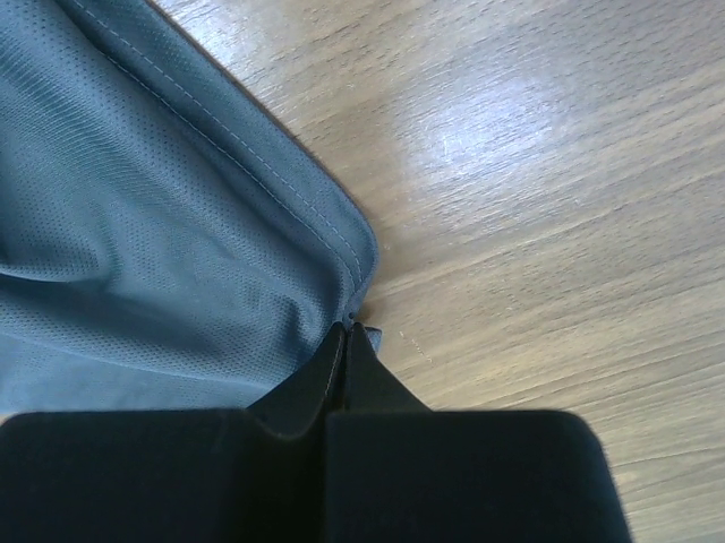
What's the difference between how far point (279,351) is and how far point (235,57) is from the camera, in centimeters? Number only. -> 5.0
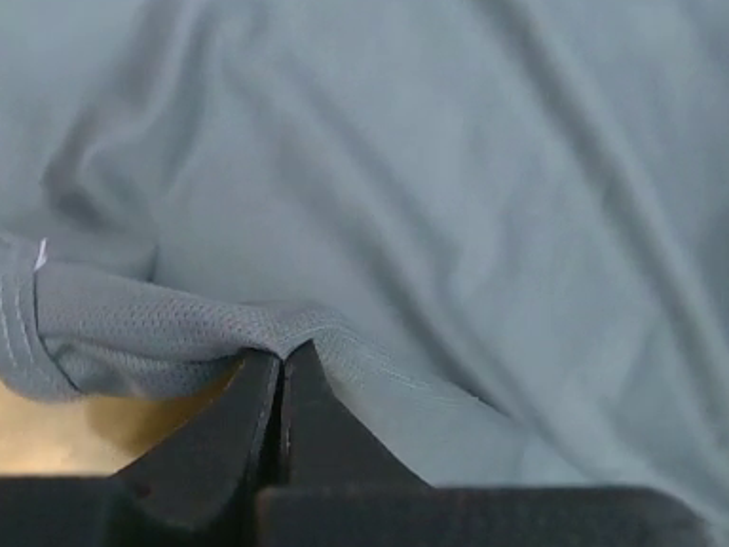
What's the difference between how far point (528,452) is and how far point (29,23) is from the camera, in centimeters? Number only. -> 9.2
